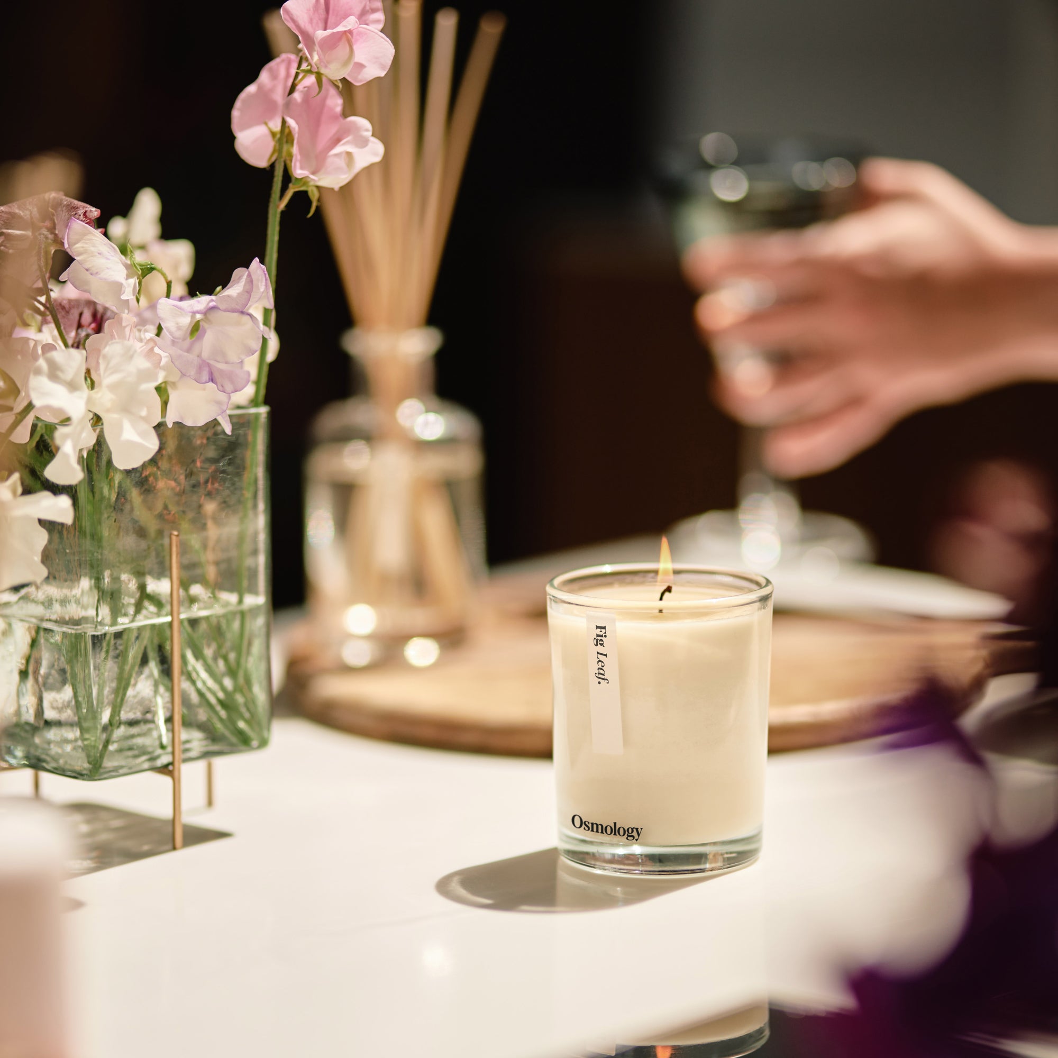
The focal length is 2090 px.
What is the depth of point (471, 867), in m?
0.700
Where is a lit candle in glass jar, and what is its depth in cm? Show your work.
Position in the image: (659, 716)
Opposite edges: (662, 872), (665, 548)
Size in the image = √((665 - 662)² + (872 - 548)²) = 324 px
Actual size ≈ 10.3 cm
Distance from the camera = focal length · actual size / size in the image = 2090 · 10.3 / 324 = 66.4 cm
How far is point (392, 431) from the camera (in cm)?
100.4
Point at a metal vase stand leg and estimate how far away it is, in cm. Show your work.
Position in the image: (178, 708)
Opposite edges: (174, 530), (174, 847)
Size in the image = 847 - 530 = 317 px
Actual size ≈ 10.6 cm
Distance from the camera = focal length · actual size / size in the image = 2090 · 10.6 / 317 = 69.9 cm
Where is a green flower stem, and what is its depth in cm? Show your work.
Position in the image: (271, 256)
Opposite edges: (258, 406), (283, 120)
Size in the image = √((283 - 258)² + (406 - 120)²) = 287 px
Actual size ≈ 9.3 cm
Distance from the camera = focal length · actual size / size in the image = 2090 · 9.3 / 287 = 67.7 cm
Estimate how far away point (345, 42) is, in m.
0.648
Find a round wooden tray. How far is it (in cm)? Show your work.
Position in the image: (516, 677)
Opposite edges: (294, 693), (1029, 661)
Size in the image = √((1029 - 294)² + (693 - 661)²) = 736 px
Actual size ≈ 31.2 cm
Distance from the camera = focal length · actual size / size in the image = 2090 · 31.2 / 736 = 88.6 cm
